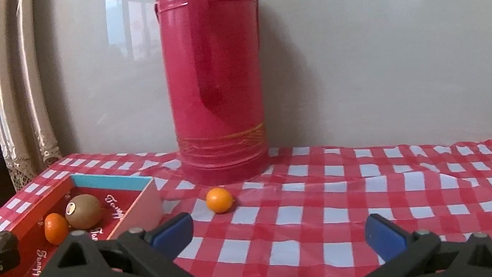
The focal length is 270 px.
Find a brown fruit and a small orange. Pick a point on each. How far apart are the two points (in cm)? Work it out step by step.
Brown fruit: pixel (84, 211), depth: about 27.6 cm
Small orange: pixel (218, 198), depth: about 32.4 cm
Difference across the image: about 18.0 cm
Depth difference = 32.4 - 27.6 = 4.8 cm
Straight-line distance = sqrt(difference across the image^2 + depth difference^2) = sqrt(18.0^2 + 4.8^2) = 18.6 cm
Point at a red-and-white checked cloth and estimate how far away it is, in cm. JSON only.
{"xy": [294, 230], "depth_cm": 29.7}
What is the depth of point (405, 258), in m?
0.070
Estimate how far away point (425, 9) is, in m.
0.385
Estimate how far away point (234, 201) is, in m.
0.350
